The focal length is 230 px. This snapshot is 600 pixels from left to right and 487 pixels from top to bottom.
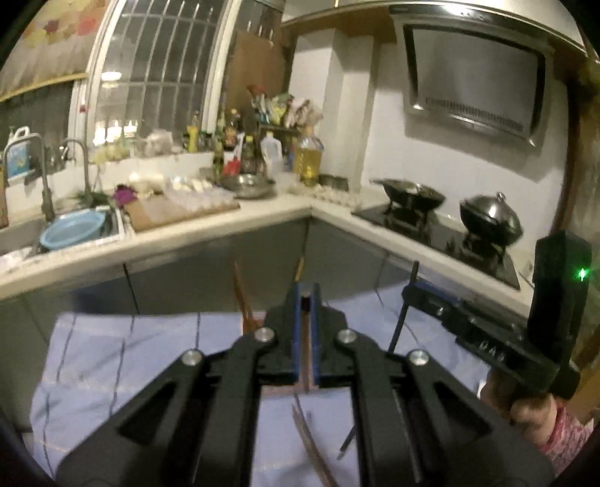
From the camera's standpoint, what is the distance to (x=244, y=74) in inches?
41.14

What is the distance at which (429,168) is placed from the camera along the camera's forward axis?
1065mm

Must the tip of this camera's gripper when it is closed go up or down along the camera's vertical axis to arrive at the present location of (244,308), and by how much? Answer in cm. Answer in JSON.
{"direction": "down", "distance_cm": 7.4}

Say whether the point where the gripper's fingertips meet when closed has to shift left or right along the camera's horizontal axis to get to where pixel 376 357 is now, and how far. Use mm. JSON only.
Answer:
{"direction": "right", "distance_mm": 24}

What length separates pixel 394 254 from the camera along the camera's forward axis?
776 millimetres

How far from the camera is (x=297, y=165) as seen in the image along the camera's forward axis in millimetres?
1108

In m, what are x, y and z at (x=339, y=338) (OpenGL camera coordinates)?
(0.013, -0.037, -0.079)

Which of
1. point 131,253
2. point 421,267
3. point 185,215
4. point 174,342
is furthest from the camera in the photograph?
point 421,267

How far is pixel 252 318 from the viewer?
337 mm

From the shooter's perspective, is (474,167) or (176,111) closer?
(474,167)

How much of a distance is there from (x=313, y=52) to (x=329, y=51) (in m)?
0.121

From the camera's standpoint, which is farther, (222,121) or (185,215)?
(222,121)

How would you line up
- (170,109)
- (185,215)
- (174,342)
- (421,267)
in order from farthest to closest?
(170,109)
(421,267)
(185,215)
(174,342)

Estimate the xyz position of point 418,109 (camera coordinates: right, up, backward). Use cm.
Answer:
(55.1, 62.1, -89.8)

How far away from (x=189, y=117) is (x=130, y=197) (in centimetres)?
69.4

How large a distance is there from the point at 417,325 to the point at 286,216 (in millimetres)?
591

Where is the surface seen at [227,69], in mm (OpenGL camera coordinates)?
(-417, 921, -972)

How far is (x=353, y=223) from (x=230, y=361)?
0.825 meters

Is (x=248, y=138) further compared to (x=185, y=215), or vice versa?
(x=248, y=138)

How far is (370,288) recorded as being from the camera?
86.4 cm

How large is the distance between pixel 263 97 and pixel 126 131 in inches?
29.20

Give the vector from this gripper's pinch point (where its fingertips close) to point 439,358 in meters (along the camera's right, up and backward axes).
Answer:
(0.320, -0.251, -0.295)

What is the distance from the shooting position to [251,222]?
0.757m

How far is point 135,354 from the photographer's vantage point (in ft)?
1.010

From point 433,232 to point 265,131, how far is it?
92.2 cm

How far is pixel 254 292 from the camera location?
2.956ft

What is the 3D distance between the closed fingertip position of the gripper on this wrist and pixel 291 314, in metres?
0.038
